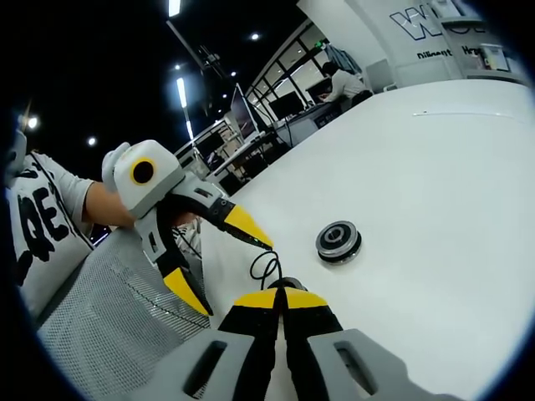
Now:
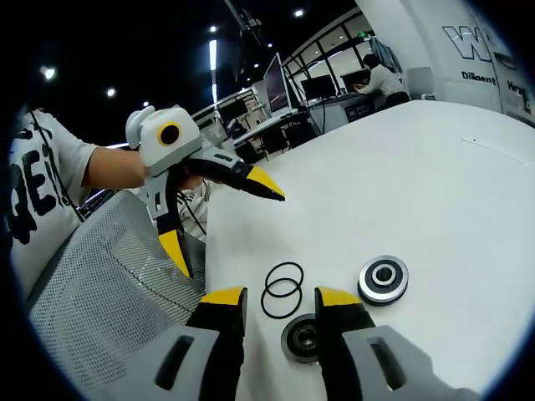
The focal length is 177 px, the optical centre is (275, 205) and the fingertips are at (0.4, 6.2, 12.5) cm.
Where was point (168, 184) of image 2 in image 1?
[159, 222]
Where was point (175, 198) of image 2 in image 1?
[170, 234]
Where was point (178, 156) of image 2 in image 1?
[159, 193]
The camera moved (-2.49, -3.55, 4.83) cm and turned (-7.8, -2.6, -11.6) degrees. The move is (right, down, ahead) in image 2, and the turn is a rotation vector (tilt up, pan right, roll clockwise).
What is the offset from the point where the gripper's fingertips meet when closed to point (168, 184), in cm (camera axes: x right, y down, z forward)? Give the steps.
Match in image 1: (159, 222)
Lens distortion: too large to triangulate
Depth ≈ 17.7 cm
Right of the camera ≈ -12.3 cm
Down from the camera ≈ -2.4 cm
From the fingertips = (right, down, depth) − fingertips = (-12.3, -2.4, 17.7) − (0.4, 6.2, 12.5) = (-12.7, -8.6, 5.2) cm
Between the fingers? no
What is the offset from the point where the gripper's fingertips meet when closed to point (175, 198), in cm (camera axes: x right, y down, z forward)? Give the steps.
Match in image 1: (170, 234)
Lens distortion: too large to triangulate
Depth ≈ 18.3 cm
Right of the camera ≈ -11.7 cm
Down from the camera ≈ -0.8 cm
From the fingertips = (right, down, depth) − fingertips = (-11.7, -0.8, 18.3) − (0.4, 6.2, 12.5) = (-12.1, -7.0, 5.8) cm
Between the fingers? no
